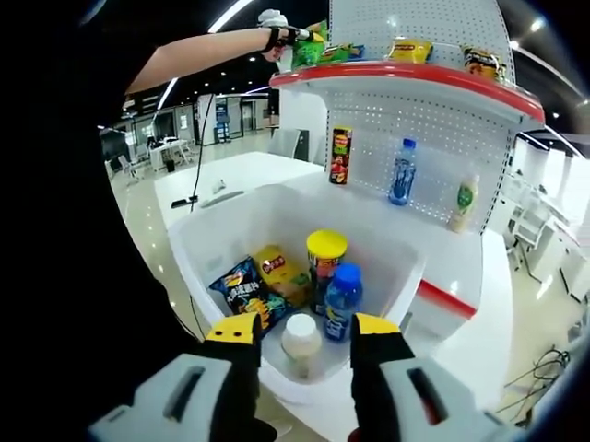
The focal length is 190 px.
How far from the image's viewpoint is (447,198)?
0.50m

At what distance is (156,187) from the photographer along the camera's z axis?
1197 mm

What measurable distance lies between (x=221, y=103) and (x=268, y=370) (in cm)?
769.4

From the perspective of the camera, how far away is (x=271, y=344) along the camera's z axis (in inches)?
13.49

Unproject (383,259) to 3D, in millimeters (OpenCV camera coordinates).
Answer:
(147, 69, 331)

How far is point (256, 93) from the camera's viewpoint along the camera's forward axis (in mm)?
5897

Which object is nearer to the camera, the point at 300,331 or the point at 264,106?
the point at 300,331

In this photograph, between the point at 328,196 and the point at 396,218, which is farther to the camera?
the point at 328,196

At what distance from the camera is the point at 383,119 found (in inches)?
22.32

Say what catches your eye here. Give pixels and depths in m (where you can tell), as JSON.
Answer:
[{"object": "white-capped bottle", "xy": [300, 336], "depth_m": 0.216}, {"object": "green bag", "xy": [313, 46]}, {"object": "red-edged top shelf", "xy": [415, 75], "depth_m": 0.225}, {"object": "blue chip bag", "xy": [241, 293], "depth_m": 0.393}, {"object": "yellow-lidded can", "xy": [325, 258], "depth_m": 0.311}, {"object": "white basket", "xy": [217, 235], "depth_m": 0.427}]

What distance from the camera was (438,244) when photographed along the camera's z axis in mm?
395

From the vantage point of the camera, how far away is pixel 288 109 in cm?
311.5

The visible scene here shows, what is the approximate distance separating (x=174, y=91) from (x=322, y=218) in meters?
6.93

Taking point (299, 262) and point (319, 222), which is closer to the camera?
point (319, 222)

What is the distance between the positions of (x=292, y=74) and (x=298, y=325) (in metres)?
0.56

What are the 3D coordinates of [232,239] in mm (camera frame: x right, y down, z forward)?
(-178, 46, 465)

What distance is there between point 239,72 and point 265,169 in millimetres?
4821

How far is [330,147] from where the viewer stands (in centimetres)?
77.8
